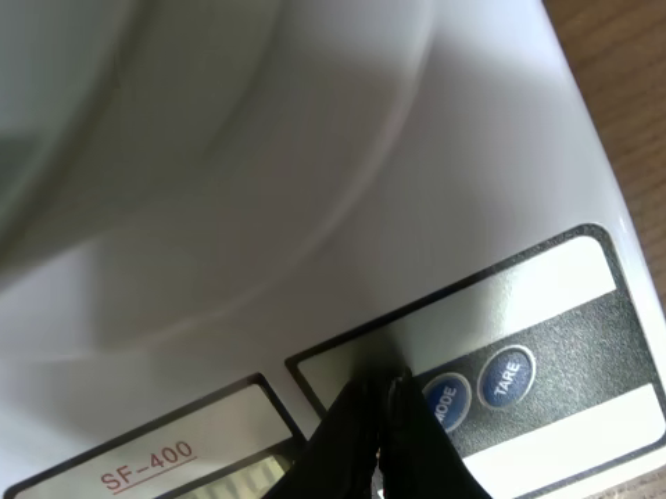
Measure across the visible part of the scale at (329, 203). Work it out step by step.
Actual size ≈ 11.9 cm
Edges: (0, 249), (640, 249)
Apparent size = 640 - 0 = 640 px
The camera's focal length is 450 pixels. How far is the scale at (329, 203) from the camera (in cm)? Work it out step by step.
Distance from the camera = focal length * actual size / apparent size = 450 * 11.9 / 640 = 8.4 cm
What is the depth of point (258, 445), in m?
0.10
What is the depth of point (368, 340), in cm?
9.0
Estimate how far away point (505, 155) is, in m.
0.08
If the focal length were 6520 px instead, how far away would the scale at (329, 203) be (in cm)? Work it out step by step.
Distance from the camera = focal length * actual size / apparent size = 6520 * 11.9 / 640 = 121.2 cm
